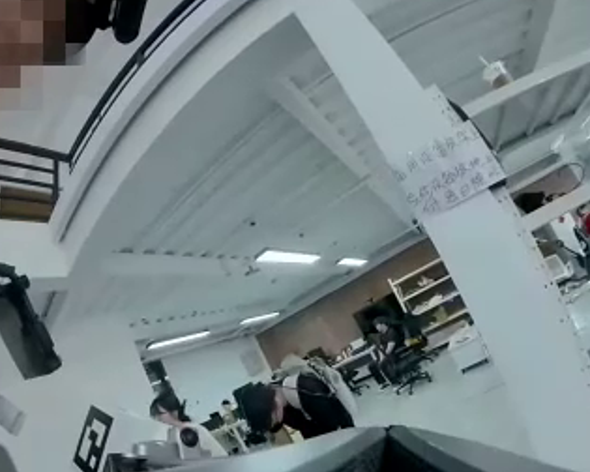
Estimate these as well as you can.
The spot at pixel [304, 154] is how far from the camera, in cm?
Approx. 243.3 centimetres.

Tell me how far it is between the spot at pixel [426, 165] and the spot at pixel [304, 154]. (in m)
Approx. 1.760 metres.

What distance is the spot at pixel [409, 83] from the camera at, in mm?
Approx. 830 millimetres.

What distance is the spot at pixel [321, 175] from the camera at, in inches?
Approx. 110.3 inches.

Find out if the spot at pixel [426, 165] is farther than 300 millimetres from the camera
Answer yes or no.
Yes.

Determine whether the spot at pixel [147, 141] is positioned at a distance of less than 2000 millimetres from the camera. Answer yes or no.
Yes.

